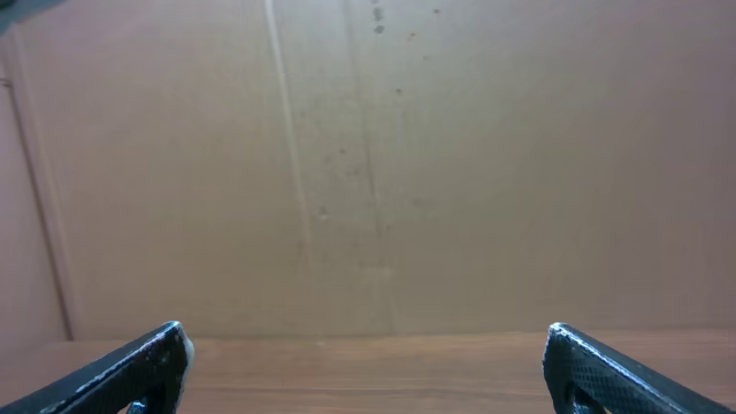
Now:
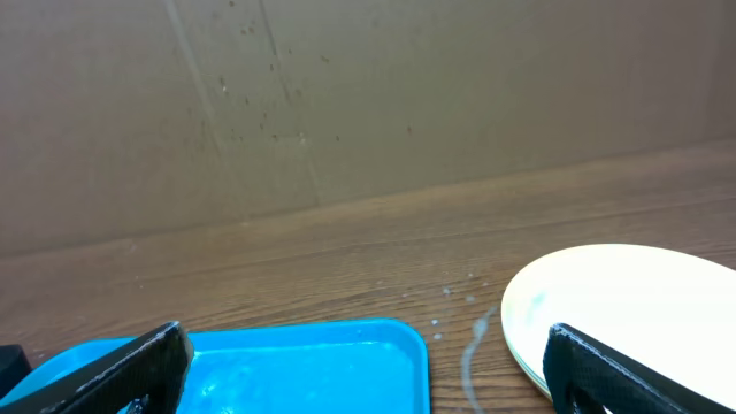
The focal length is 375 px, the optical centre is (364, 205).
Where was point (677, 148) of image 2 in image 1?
out of view
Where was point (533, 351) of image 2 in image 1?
out of view
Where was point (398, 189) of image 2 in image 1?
[476, 329]
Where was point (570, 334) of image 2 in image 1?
on the gripper
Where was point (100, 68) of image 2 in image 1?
[227, 191]
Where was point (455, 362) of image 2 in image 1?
out of view
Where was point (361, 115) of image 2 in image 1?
[445, 254]
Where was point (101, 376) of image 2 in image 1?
on the gripper
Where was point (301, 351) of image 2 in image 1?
out of view
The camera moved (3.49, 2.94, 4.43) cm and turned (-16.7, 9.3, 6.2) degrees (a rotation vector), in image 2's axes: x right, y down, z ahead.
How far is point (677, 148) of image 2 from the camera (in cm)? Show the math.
Same point in image 1: out of view, so can't triangulate
Estimated depth ≈ 54.1 cm
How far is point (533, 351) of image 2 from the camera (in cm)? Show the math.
Same point in image 1: out of view, so can't triangulate
Estimated depth ≈ 28.3 cm
